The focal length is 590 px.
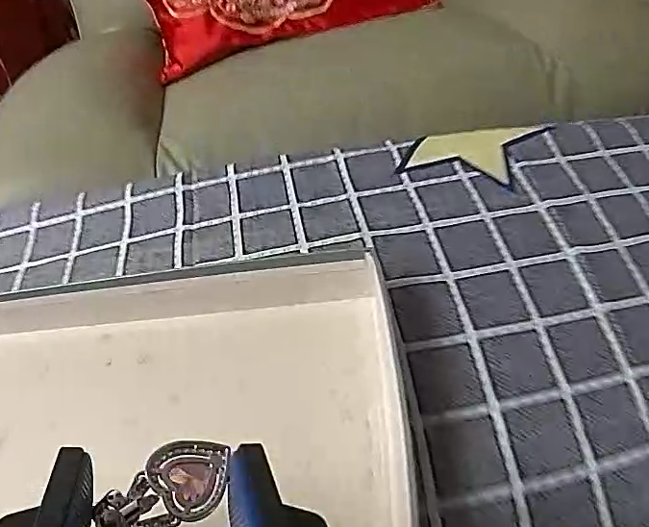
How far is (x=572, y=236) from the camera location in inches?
13.60

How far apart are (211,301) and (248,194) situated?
0.363 feet

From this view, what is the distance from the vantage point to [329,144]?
628 mm

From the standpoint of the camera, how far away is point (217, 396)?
11.23 inches

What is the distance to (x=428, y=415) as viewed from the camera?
10.69 inches

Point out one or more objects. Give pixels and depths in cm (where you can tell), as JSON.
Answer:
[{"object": "cream tray", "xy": [389, 392]}, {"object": "checked-cloth table", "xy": [606, 392], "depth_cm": 27.0}]

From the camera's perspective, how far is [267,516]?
3.53 inches

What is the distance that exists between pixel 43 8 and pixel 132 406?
4.367 ft

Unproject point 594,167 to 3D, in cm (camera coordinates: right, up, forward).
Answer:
(19.6, 6.9, 38.9)

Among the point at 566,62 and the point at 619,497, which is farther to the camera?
the point at 566,62

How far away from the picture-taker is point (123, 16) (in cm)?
98.9

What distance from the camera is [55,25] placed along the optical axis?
4.278 feet

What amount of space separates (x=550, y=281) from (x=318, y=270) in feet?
0.443

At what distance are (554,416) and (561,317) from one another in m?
0.062

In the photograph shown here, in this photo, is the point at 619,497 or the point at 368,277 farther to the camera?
the point at 368,277

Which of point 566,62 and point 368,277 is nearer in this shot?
point 368,277

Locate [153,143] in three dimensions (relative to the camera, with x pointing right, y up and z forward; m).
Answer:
(-0.190, 0.139, 0.648)

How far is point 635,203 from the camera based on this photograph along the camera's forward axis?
362mm
